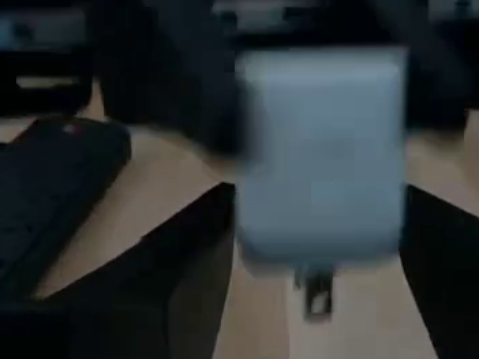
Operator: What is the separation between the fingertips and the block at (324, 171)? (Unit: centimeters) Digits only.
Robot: 3
